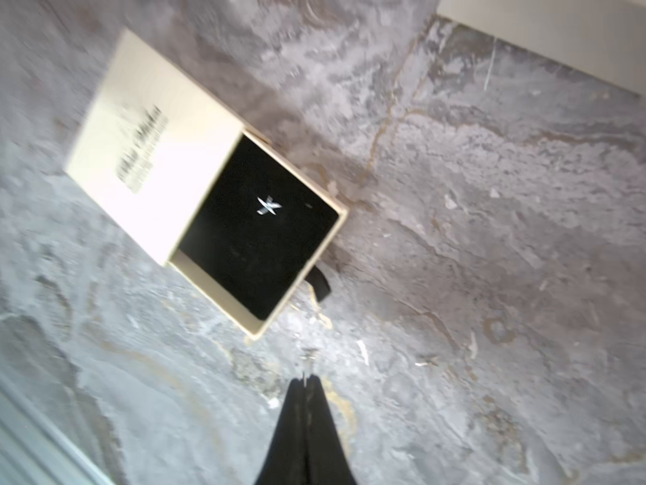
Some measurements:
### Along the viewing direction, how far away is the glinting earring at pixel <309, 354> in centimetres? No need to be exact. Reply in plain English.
The camera is 16 centimetres from the glinting earring at pixel <309, 354>.

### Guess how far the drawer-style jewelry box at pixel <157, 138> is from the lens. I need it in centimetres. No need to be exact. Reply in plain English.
Depth: 13 centimetres.

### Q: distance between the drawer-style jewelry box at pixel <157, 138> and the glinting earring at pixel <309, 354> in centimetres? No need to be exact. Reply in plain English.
My estimate is 13 centimetres.

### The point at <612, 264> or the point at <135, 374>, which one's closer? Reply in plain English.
The point at <612, 264> is closer.

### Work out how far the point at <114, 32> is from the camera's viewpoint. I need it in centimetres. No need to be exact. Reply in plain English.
I'd say 17 centimetres.

